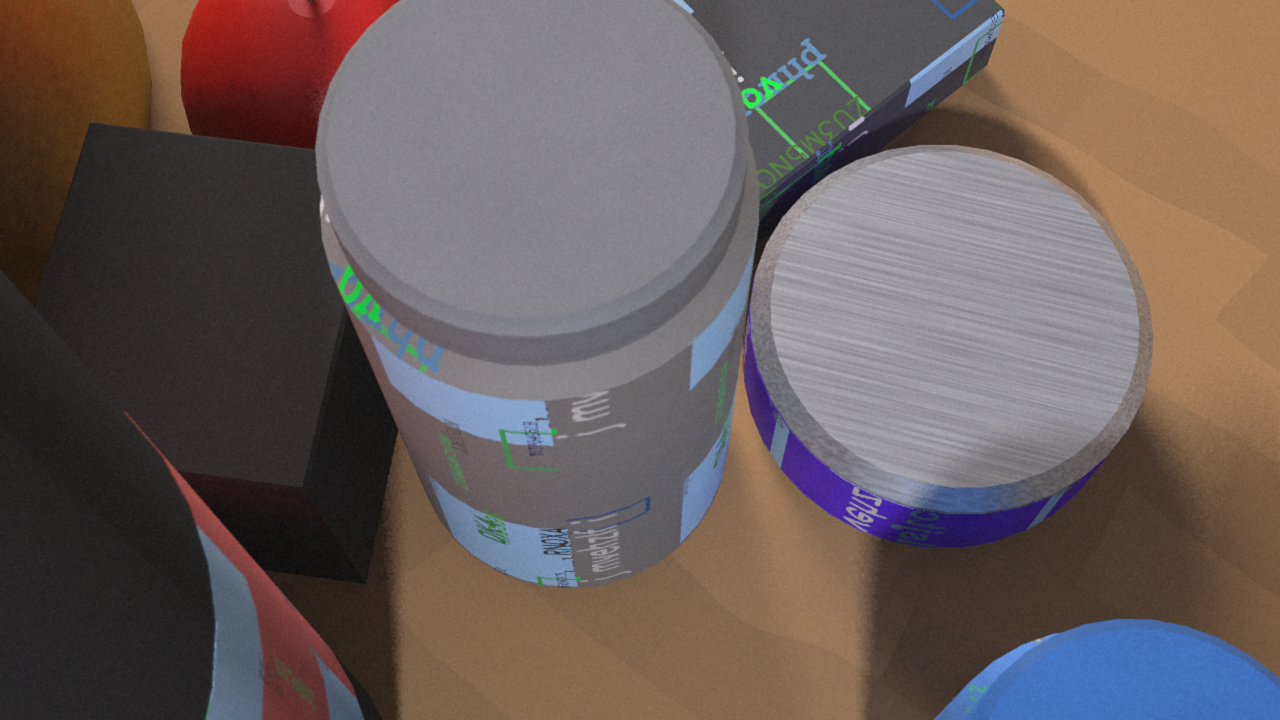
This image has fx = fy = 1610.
the jar at pixel (547, 267) observed depth - 226 millimeters.
depth reading for the box at pixel (226, 337) - 301 millimeters.
straight-line distance the point at (356, 165) to the point at (873, 572) - 168 millimeters.
measured depth of the point at (356, 165) - 233 millimeters.
measured distance the box at pixel (226, 337) to the can at pixel (944, 345) - 144 millimeters.
the point at (369, 34) vs the point at (1040, 539) nearer - The point at (369, 34).
